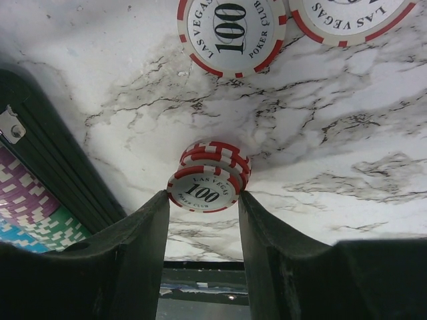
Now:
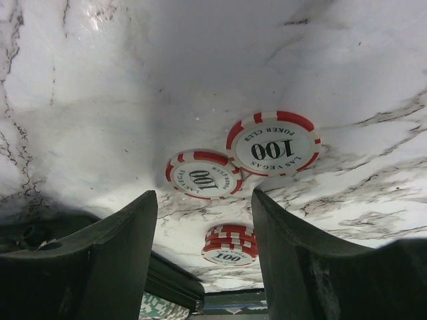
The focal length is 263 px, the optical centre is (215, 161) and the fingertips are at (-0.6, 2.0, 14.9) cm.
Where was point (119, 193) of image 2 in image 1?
[89, 39]
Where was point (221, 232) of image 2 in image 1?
[209, 145]
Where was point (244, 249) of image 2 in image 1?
[231, 178]
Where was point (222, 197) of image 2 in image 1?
[236, 79]
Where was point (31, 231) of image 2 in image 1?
out of view
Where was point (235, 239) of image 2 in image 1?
[226, 156]
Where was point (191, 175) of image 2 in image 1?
[217, 14]
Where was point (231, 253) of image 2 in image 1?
[211, 185]
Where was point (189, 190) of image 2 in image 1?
[200, 48]
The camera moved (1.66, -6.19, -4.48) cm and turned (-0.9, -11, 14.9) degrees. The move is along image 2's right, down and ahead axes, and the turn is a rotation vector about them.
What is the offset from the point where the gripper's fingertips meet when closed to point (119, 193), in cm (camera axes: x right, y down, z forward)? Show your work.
Match in image 1: (89, 39)
Lens distortion: small
Without the rotation = (89, 39) rotated by (0.9, 11, -14.9) degrees = (121, 71)
Parallax in y = 71 − 193 = -122 px
Pixels from centre = 71 − 161 = -90 px
Depth = (focal length × move down − pixels from centre × move ahead) / parallax = (263 × (-6.19) − (-90) × (-4.48)) / (-122) = (-1627.97 − 403.2) / (-122) = -2031.17 / (-122) = 16.6 cm
Right of the camera = (x − centre x) × depth / focal length = (119 − 215) × 16.6 / 263 = -6.1 cm
Down from the camera = (y − centre y) × depth / focal length = (193 − 161) × 16.6 / 263 = 2.0 cm
From the fingertips = (right, down, depth) − fingertips = (-6.1, 2.0, 16.6) − (-0.6, 2.0, 14.9) = (-5.5, 0.0, 1.7) cm
Between the fingers? no
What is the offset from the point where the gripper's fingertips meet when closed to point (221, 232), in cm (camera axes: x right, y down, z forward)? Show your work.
Match in image 1: (209, 145)
Lens distortion: small
Without the rotation = (209, 145) rotated by (0.9, 11, -14.9) degrees = (255, 136)
Parallax in y = 136 − 232 = -96 px
Pixels from centre = 136 − 161 = -25 px
Depth = (focal length × move down − pixels from centre × move ahead) / parallax = (263 × (-6.19) − (-25) × (-4.48)) / (-96) = (-1627.97 − 112) / (-96) = -1739.97 / (-96) = 18.1 cm
Right of the camera = (x − centre x) × depth / focal length = (221 − 215) × 18.1 / 263 = 0.4 cm
Down from the camera = (y − centre y) × depth / focal length = (232 − 161) × 18.1 / 263 = 4.9 cm
From the fingertips = (right, down, depth) − fingertips = (0.4, 4.9, 18.1) − (-0.6, 2.0, 14.9) = (1.0, 2.9, 3.2) cm
Between the fingers? no
